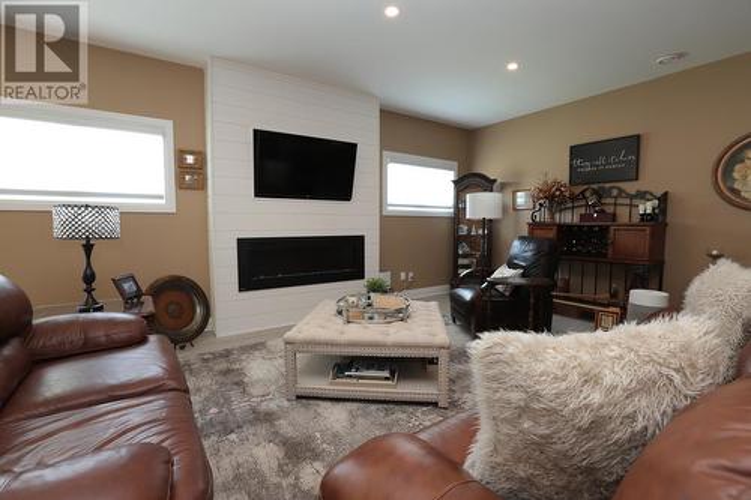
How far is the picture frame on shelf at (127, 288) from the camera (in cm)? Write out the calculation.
Opposite edges: (121, 275), (135, 301)
True span ≈ 23.3 cm
Span in pixels = √((135 - 121)² + (301 - 275)²) = 30 px
Focal length ≈ 340 px
Depth = focal length × true span / span in pixels = 340 × 23.3 / 30 = 264.1 cm
